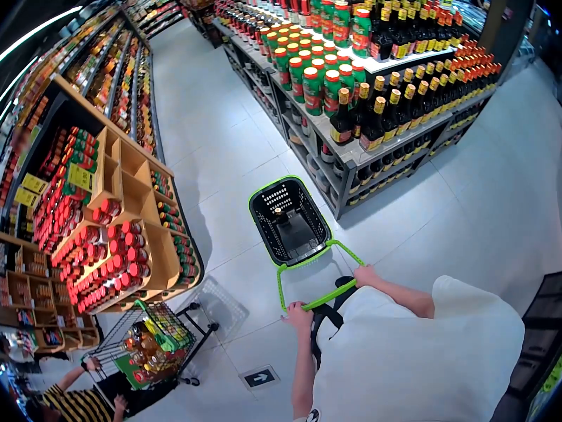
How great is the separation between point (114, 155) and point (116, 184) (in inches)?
12.11

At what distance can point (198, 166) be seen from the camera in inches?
87.44

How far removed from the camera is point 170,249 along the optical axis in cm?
140.7

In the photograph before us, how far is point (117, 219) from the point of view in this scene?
1.05m

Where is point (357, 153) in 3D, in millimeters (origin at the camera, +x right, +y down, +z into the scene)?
(320, -239, 840)

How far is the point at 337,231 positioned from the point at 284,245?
0.43 m

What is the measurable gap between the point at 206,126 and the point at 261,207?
1.57 meters

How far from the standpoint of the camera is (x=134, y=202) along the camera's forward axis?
1453 millimetres

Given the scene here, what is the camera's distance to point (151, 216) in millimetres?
1421

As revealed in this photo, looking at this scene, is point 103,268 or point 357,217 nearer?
point 103,268

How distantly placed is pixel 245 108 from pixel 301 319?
226.4cm

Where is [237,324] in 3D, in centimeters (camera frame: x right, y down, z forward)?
(-35.1, 90.8, 153.5)

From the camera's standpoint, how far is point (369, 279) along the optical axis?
65.5cm

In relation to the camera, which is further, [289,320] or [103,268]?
[103,268]

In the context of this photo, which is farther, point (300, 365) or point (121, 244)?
point (121, 244)

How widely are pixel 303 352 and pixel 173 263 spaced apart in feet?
3.94

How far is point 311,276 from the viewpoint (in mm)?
1573

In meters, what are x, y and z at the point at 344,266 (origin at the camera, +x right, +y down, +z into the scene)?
(0.476, 0.419, 1.534)

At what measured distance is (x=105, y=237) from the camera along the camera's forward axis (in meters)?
1.00

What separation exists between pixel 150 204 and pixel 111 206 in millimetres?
475

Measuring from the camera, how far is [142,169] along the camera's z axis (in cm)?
156.2

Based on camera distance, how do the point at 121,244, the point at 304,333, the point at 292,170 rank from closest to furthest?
the point at 304,333 → the point at 121,244 → the point at 292,170

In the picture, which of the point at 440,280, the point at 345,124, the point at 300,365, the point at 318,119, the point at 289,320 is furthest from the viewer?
the point at 318,119
